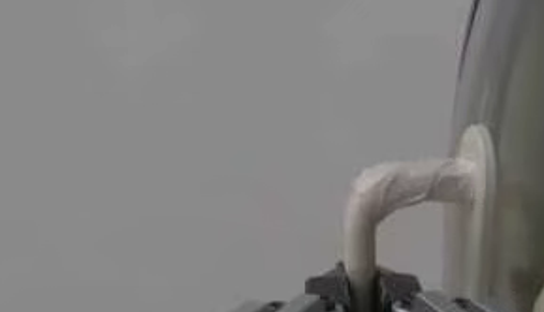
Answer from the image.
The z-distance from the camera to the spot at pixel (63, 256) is 54.9 cm.
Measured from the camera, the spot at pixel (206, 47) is 54.8 cm away.
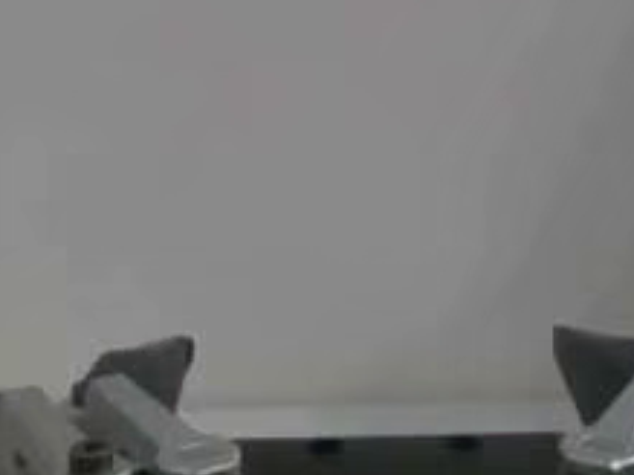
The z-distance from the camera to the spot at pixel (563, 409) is 62.8 cm.
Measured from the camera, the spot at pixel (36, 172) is 59.5 cm away.
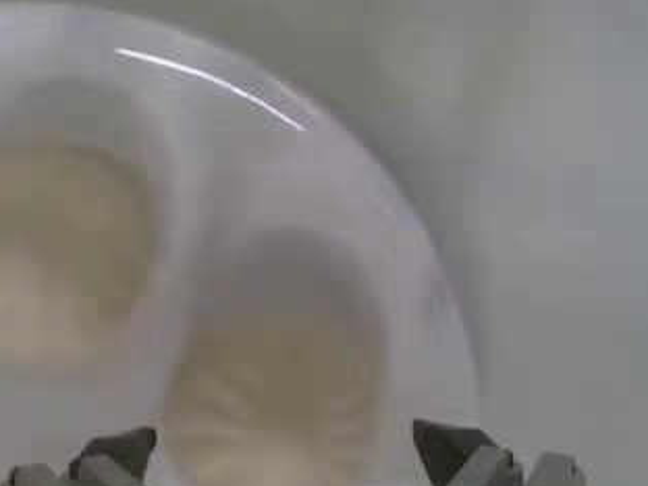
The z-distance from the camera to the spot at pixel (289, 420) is 26.6 cm.
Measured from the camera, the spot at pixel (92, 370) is 25.1 cm away.
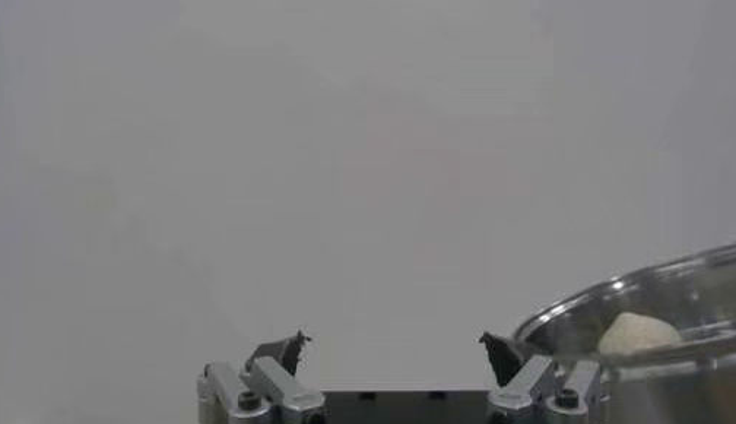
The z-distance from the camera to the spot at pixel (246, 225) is 70.7 cm.
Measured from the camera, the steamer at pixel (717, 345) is 25.9 cm away.
